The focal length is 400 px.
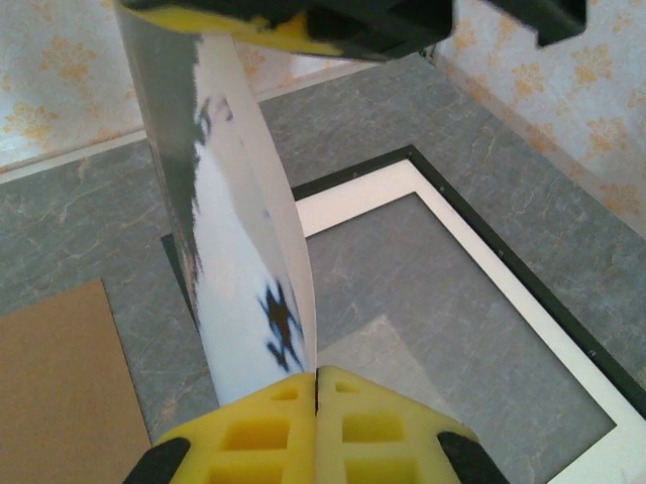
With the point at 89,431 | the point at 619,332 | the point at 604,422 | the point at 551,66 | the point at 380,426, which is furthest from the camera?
the point at 551,66

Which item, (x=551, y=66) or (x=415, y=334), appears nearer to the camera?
(x=415, y=334)

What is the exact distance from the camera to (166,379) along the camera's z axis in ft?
1.165

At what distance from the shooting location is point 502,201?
0.500 meters

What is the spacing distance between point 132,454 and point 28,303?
188mm

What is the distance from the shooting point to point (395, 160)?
1.701 ft

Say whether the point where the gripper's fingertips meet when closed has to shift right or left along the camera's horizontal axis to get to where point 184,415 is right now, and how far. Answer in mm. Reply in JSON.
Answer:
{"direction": "left", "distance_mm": 116}

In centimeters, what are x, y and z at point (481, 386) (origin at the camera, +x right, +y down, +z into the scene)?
(15.3, 13.4, 36.8)

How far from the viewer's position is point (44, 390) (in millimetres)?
342

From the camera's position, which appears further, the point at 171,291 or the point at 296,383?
the point at 171,291

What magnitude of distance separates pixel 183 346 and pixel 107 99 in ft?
1.118

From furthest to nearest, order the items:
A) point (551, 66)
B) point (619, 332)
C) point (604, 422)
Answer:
point (551, 66), point (619, 332), point (604, 422)

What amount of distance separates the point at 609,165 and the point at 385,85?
340 millimetres

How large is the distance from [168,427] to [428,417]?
32.9cm

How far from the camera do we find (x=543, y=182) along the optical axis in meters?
0.524

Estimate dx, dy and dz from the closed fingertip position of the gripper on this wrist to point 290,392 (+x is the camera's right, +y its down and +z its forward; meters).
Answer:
(-0.007, -0.005, -0.015)

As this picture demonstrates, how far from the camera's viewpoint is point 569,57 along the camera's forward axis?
21.07 inches

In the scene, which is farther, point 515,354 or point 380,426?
point 515,354

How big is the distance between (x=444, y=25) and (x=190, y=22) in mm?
56

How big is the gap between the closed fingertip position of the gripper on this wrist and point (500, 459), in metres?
0.323

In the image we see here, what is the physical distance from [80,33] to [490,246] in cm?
51.6

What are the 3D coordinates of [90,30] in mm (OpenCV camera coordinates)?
(-254, -237, 438)

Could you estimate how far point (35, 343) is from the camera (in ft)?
1.195

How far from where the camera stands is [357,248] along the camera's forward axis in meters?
0.446

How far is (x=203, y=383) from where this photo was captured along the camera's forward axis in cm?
35.5

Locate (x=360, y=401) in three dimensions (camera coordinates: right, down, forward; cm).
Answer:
(0.8, 2.9, 7.3)

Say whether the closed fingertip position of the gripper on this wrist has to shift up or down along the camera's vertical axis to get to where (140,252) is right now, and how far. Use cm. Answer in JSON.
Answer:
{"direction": "up", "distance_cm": 2.4}
